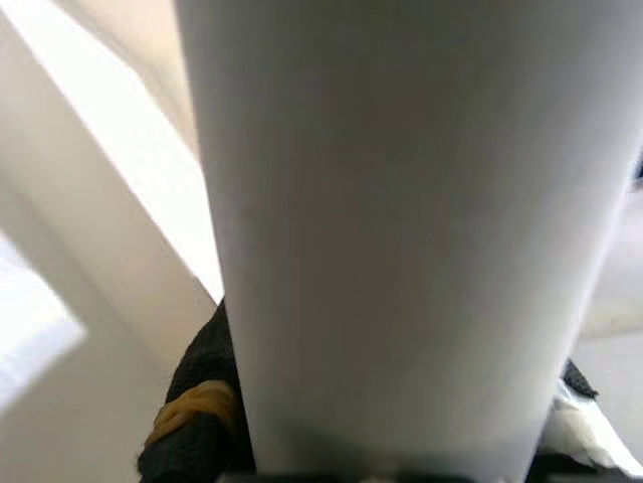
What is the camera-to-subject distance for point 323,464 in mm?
63

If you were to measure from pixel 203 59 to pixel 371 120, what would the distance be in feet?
0.069

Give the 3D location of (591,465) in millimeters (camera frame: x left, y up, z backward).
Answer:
(-43, -36, -65)

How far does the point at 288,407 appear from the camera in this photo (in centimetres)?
6.0

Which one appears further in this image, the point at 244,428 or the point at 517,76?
the point at 244,428

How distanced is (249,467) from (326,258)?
4.8 cm

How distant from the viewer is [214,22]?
4.4 cm

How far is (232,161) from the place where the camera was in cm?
4.9

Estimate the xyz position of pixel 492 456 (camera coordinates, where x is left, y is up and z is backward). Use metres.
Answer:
(-0.026, -0.033, -0.062)

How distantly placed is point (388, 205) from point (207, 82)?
0.083ft

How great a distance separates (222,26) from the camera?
44mm

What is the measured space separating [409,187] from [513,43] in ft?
0.055

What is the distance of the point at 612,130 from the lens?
43mm

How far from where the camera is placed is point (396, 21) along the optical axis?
3.8cm

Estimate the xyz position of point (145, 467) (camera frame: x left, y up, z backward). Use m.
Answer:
(0.029, -0.038, -0.067)

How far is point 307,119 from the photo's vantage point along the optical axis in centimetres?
4.3

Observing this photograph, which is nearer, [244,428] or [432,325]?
[432,325]

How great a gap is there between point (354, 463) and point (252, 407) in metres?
0.018

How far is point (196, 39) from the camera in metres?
0.046
